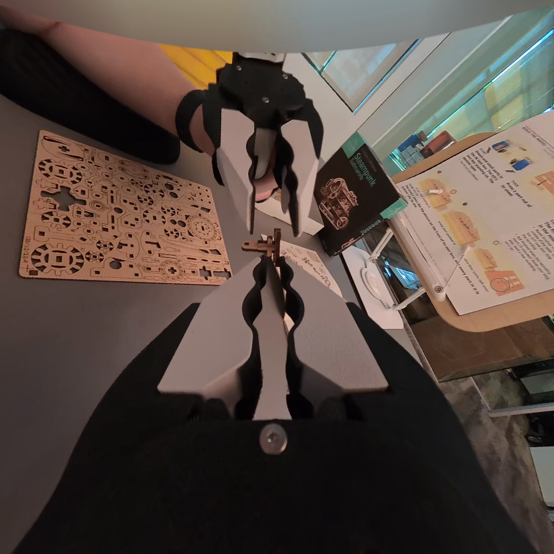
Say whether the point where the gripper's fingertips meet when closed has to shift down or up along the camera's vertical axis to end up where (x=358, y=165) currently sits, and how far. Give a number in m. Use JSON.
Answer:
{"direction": "up", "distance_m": 0.206}

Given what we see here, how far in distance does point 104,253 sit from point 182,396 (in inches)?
8.02

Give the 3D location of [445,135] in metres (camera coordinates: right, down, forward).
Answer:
(2.341, -1.965, 3.227)

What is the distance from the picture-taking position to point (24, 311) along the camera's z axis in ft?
0.522

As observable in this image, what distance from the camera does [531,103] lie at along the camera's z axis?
3.484m

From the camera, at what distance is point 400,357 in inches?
2.85

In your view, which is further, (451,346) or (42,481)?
(451,346)

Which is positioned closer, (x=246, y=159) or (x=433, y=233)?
(x=246, y=159)

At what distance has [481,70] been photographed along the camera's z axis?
2.602 m

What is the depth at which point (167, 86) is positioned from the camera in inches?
10.43

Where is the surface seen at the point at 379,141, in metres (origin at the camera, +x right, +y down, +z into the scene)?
(1.323, -1.746, 2.989)

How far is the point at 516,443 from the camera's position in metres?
2.952

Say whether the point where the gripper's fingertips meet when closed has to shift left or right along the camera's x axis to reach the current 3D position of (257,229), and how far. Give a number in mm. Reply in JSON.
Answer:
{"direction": "left", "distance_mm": 30}

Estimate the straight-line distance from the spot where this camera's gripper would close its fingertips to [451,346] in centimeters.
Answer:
280.1

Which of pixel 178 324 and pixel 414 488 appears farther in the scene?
pixel 178 324

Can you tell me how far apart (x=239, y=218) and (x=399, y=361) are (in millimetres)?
329

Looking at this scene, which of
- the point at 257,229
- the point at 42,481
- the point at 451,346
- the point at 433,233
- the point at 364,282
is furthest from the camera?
the point at 451,346

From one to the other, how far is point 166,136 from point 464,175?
51.2 centimetres

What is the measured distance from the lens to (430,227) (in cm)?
43.0

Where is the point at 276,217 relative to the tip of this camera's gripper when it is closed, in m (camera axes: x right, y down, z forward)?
(0.001, -0.098, 0.286)

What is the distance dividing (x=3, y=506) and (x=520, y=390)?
22.106 feet

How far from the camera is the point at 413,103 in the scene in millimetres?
2691

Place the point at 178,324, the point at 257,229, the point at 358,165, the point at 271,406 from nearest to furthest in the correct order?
the point at 178,324 → the point at 271,406 → the point at 257,229 → the point at 358,165

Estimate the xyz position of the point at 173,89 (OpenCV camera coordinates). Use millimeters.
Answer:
(-119, -215, 266)

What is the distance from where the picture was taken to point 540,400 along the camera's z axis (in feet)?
14.169

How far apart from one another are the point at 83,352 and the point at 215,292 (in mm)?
140

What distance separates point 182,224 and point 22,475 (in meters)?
0.235
